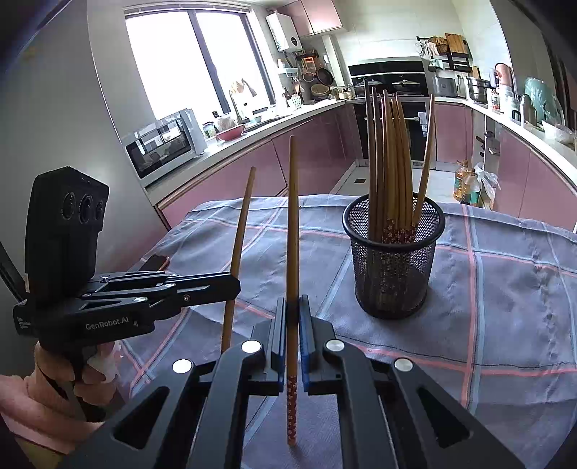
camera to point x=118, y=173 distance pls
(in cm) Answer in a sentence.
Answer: Relative to the camera, point x=118, y=173 sits at a depth of 44.6 cm.
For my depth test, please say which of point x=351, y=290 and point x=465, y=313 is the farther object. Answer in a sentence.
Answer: Between point x=351, y=290 and point x=465, y=313, the one lying at greater depth is point x=351, y=290.
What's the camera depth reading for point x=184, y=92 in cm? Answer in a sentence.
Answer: The z-distance from the camera to point x=184, y=92 is 119.1 cm.
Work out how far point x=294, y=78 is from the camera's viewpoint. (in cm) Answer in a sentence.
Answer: Point x=294, y=78 appears at a camera distance of 190.2 cm.
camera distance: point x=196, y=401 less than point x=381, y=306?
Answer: yes
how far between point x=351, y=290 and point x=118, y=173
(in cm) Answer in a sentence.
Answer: As the crow flies, point x=351, y=290 to point x=118, y=173 is 63.2 cm.
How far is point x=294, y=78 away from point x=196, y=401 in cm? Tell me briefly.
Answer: Straight-line distance, point x=294, y=78 to point x=196, y=401: 268.1 cm.
